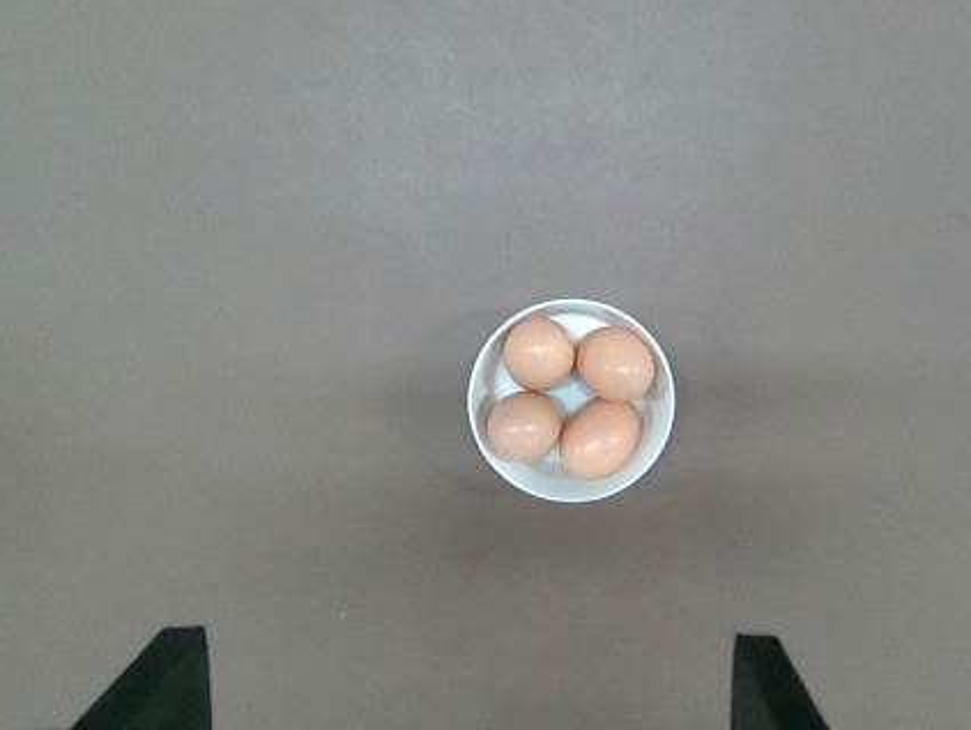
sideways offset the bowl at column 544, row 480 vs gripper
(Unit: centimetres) 1.8 cm right
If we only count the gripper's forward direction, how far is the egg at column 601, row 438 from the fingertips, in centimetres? 35.3 cm
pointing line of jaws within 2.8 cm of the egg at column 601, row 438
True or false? False
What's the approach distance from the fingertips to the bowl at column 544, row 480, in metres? 0.364 m
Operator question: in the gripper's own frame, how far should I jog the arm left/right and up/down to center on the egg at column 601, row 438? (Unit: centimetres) 5.2 cm right, 4.6 cm down
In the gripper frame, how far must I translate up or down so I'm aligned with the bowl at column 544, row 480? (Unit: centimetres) 7.4 cm down
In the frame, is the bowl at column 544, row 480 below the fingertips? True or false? False
